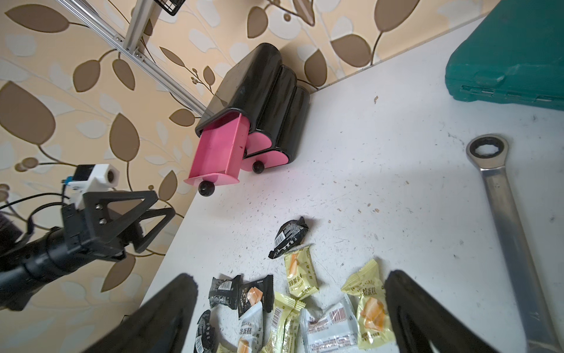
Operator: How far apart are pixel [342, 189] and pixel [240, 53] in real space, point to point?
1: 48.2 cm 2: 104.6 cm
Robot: 1
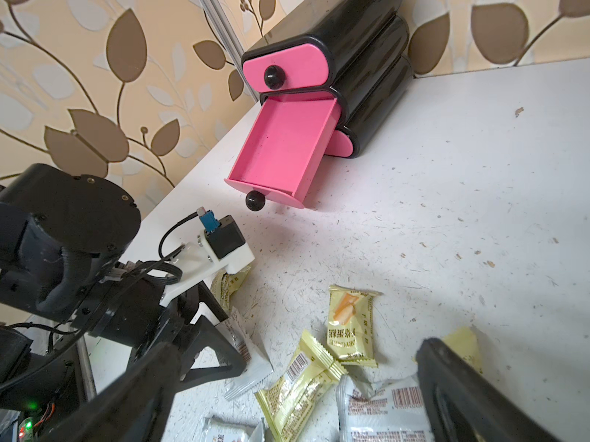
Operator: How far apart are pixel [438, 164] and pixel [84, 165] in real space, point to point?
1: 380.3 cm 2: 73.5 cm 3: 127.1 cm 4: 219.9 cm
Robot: 2
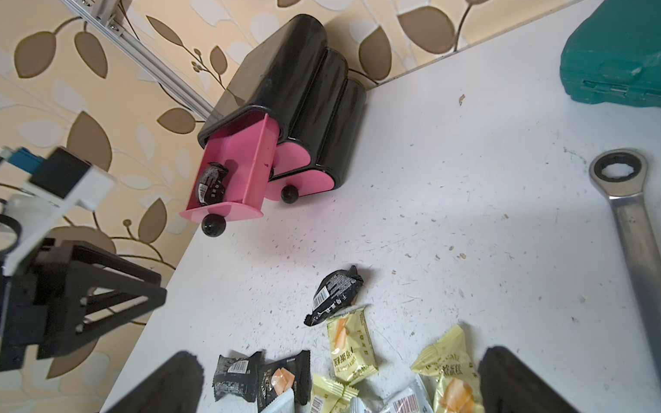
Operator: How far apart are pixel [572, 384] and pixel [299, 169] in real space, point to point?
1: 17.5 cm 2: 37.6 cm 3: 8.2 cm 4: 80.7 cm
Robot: 2
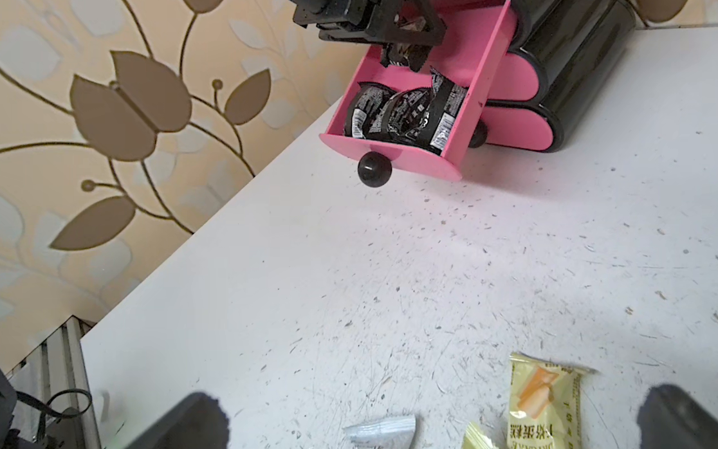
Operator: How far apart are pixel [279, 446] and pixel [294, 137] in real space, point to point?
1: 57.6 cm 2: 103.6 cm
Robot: 1
